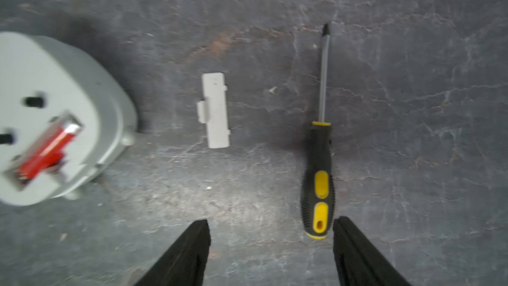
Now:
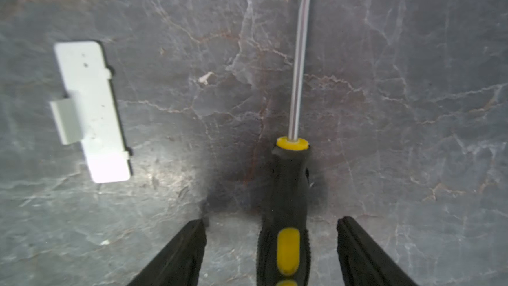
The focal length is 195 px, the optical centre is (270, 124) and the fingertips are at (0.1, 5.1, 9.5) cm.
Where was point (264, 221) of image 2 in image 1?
[306, 172]
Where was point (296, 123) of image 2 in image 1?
[323, 112]
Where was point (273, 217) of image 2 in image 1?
[311, 166]
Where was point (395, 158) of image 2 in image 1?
[386, 138]
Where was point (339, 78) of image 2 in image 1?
[346, 88]
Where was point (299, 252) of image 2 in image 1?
[328, 186]
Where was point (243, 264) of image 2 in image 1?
[290, 209]
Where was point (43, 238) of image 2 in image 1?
[175, 183]
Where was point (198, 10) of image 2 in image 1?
[271, 56]
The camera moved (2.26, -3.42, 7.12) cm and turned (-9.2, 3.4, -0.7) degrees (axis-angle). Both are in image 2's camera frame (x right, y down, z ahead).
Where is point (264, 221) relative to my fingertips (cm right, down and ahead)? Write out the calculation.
Same point in image 1: (306, 172)
Lens distortion: small
Without the rotation = (306, 172) rotated by (9.2, -3.4, 0.7) degrees = (293, 140)
Disparity in y = 140 - 221 = -81 px
Pixels from centre = 140 - 124 = 16 px
Depth = (focal length * move down - pixels from centre * move ahead) / disparity = (195 * (-3.42) - 16 * 7.12) / (-81) = (-666.9 - 113.92) / (-81) = -780.82 / (-81) = 9.6 cm
Right of the camera: about -0.3 cm
Down from the camera: about 4.5 cm
From the fingertips = (right, down, depth) - fingertips = (-0.3, 4.5, 9.6) - (0.1, 5.1, 9.5) = (-0.4, -0.6, 0.1) cm
Would the fingertips close on that exact spot? yes
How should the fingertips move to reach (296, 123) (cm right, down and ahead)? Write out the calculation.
Same point in image 1: (323, 112)
Lens distortion: small
Without the rotation = (323, 112) rotated by (9.2, -3.4, 0.7) degrees = (312, 81)
Disparity in y = 81 - 123 = -42 px
Pixels from centre = 81 - 124 = -43 px
Depth = (focal length * move down - pixels from centre * move ahead) / disparity = (195 * (-3.42) - (-43) * 7.12) / (-42) = (-666.9 - (-306.16)) / (-42) = -360.74 / (-42) = 8.6 cm
Right of the camera = (x - centre x) * depth / focal length = (296 - 270) * 8.6 / 195 = 1.1 cm
Down from the camera = (y - centre y) * depth / focal length = (123 - 124) * 8.6 / 195 = 0.0 cm
From the fingertips = (right, down, depth) - fingertips = (1.1, 0.0, 8.6) - (0.1, 5.1, 9.5) = (1.0, -5.1, -0.9) cm
Would the fingertips close on that exact spot? no
